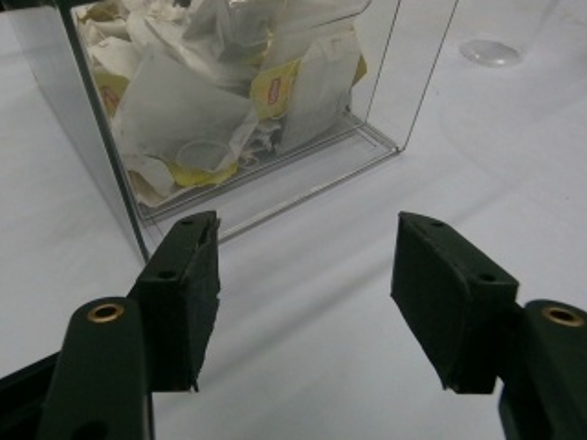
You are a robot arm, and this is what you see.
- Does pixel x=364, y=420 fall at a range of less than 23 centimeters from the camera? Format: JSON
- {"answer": true}
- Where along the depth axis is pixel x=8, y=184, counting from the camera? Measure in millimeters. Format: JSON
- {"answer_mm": 195}
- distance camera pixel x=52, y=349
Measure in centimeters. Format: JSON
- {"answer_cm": 14.3}
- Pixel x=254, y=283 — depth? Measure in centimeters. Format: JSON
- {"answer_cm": 17.1}
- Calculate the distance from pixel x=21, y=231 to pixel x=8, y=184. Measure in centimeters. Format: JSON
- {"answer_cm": 3.7}
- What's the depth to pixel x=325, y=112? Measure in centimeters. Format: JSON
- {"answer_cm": 21.2}
